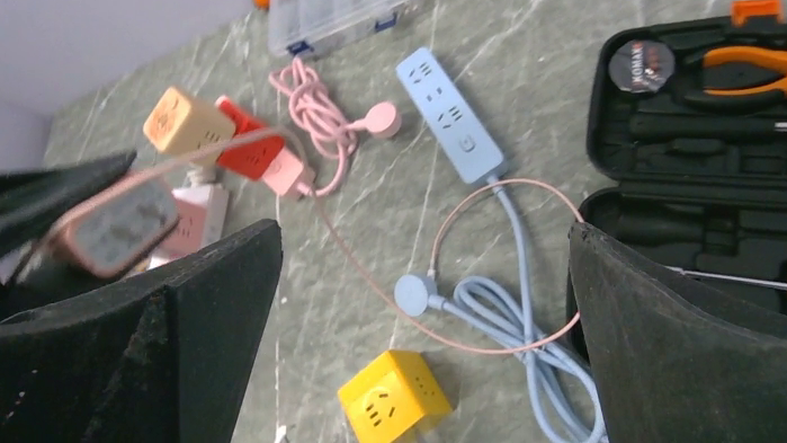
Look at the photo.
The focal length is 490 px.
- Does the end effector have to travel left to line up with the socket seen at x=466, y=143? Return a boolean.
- false
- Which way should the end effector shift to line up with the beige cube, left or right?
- Left, that's it.
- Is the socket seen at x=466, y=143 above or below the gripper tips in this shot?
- The socket seen at x=466, y=143 appears above the gripper tips in the shot.
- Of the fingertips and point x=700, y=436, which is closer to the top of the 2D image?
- The fingertips are closer to the top edge than point x=700, y=436.
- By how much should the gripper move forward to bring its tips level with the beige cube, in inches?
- 9.9 inches or so.
